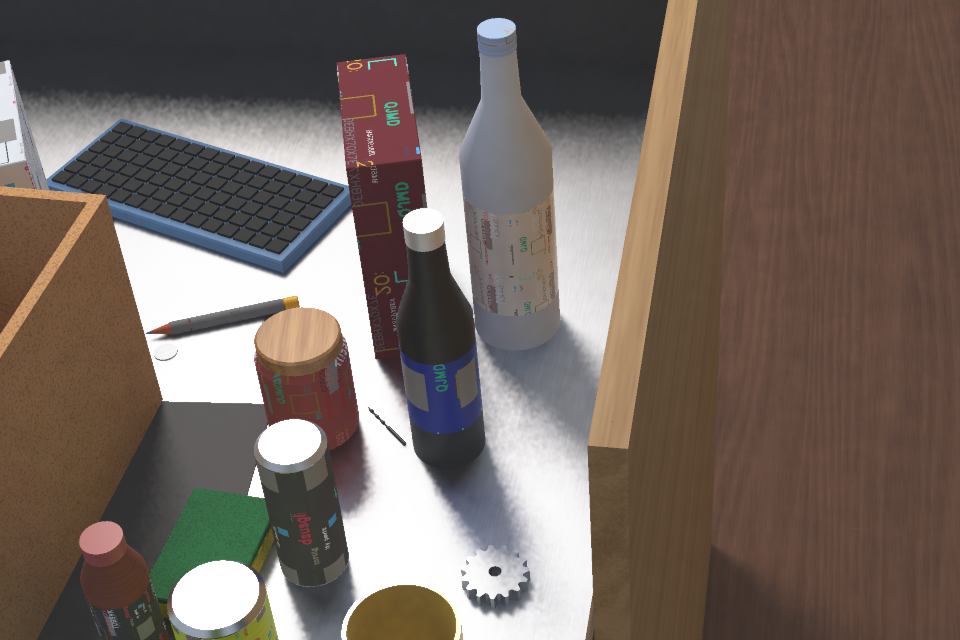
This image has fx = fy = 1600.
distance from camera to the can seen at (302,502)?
Close to 1.15 m.
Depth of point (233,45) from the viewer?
Estimated at 1.81 m.
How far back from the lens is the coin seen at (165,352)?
Estimated at 1.43 m.
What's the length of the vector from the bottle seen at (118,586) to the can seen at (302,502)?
Around 0.14 m, point to point.
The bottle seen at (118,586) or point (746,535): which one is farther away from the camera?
The farther one is point (746,535).
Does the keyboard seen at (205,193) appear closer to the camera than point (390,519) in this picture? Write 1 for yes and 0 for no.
0
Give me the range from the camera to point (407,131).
1.30 m or so.
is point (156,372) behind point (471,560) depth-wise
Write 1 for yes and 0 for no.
1
